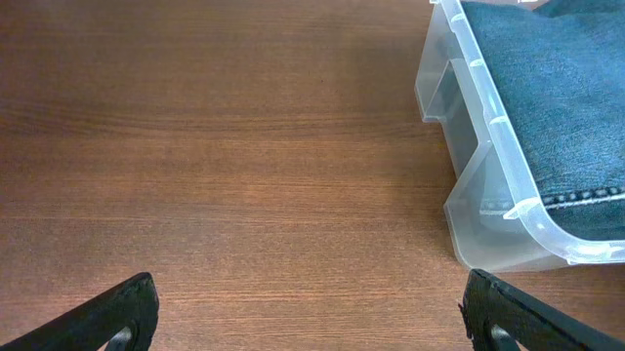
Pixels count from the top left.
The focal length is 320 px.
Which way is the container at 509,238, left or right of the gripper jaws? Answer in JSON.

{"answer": "right"}

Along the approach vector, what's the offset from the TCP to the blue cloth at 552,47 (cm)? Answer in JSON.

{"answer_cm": 19.3}

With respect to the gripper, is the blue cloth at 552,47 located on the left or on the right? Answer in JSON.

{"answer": "right"}

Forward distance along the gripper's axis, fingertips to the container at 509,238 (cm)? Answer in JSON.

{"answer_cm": 9.8}

